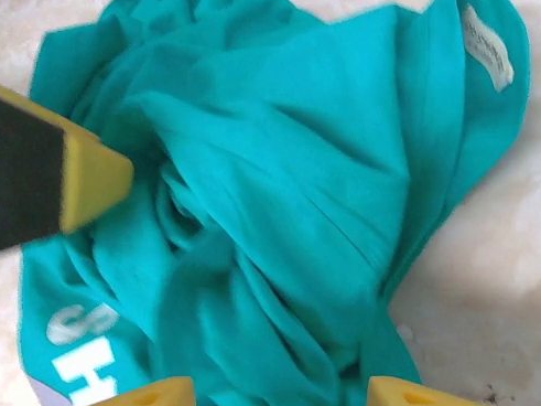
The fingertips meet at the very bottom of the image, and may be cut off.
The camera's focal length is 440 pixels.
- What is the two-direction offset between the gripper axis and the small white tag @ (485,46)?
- right 3.7 inches; up 2.5 inches
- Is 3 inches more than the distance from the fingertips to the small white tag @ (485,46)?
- no
